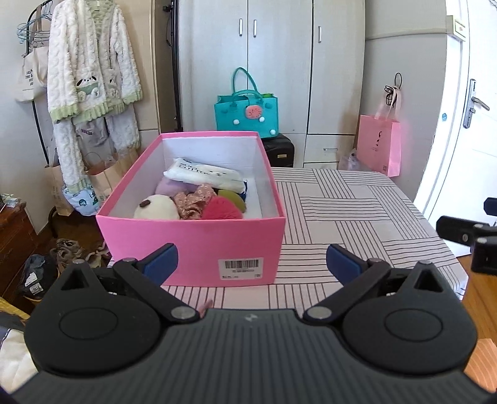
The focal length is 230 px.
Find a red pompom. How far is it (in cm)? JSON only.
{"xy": [222, 211], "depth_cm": 32.9}
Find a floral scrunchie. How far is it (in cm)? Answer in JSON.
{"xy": [194, 199], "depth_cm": 33.7}
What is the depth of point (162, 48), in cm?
107.3
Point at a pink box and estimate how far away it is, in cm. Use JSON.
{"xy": [199, 245], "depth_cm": 21.9}
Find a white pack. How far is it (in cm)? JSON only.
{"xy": [205, 177], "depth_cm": 37.3}
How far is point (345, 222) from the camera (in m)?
0.38
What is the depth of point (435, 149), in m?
0.67
